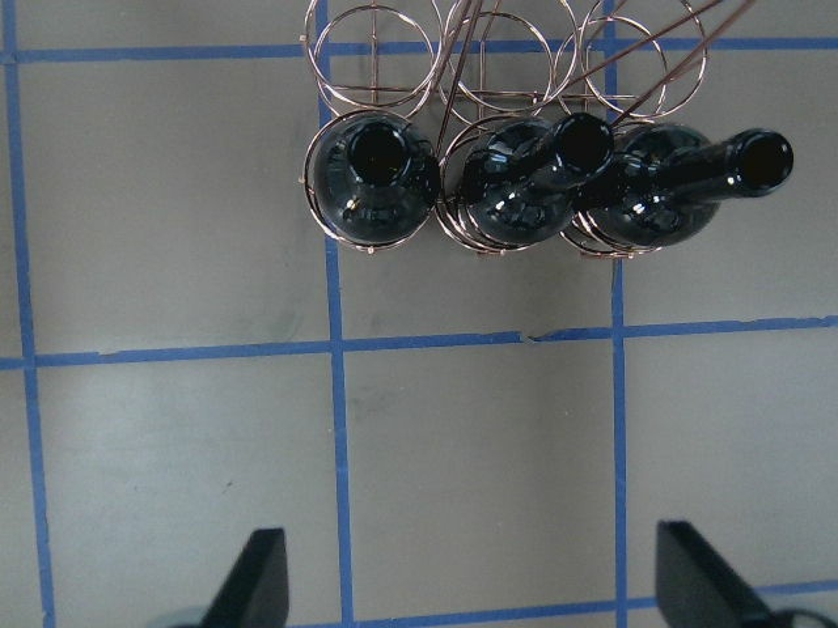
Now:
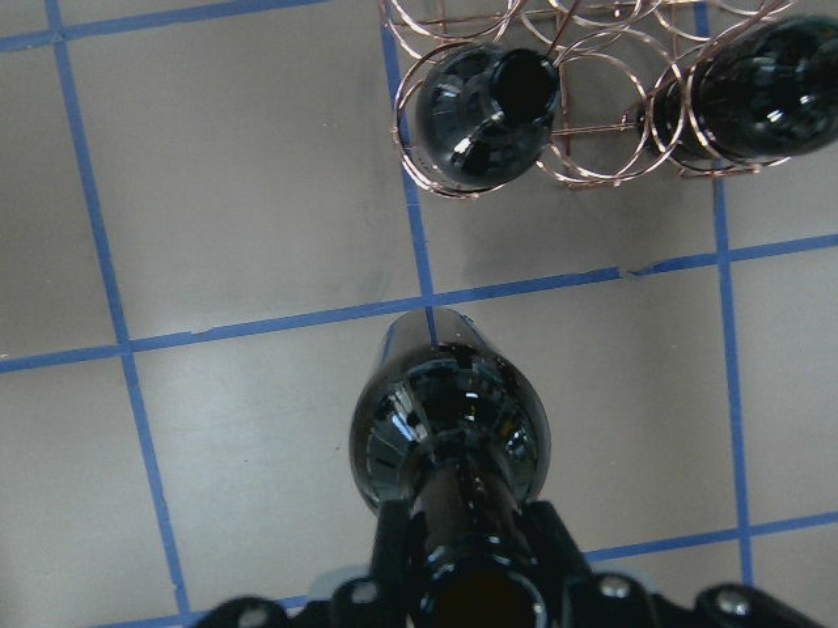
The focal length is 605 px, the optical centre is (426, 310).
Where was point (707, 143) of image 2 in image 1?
[589, 227]
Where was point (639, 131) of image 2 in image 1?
hidden
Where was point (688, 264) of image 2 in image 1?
[584, 337]
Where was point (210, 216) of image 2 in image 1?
[132, 242]
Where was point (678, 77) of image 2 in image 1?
hidden
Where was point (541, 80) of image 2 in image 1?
[396, 150]
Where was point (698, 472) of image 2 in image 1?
[582, 539]
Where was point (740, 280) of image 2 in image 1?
[632, 355]
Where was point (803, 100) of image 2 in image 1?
[655, 199]
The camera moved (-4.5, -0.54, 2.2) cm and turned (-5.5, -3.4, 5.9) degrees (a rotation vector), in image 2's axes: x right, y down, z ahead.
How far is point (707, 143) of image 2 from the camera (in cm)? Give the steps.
Match in image 1: (589, 227)
Lens distortion: small
Corrected for the turn = (589, 227) rotated by (5.5, 3.4, -5.9) degrees = (619, 146)
Shift in x = 619 - 707 = -88 px
Pixels from centre = 619 - 426 = 193 px
Depth = (focal length × move right - pixels from centre × move ahead) / shift = (605 × (-4.5) - 193 × 2.2) / (-88) = (-2722.5 - 424.6) / (-88) = -3147.1 / (-88) = 35.8 cm
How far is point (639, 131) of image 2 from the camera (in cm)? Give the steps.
Match in image 1: hidden, so can't triangulate
Depth by eye ≈ 45.4 cm
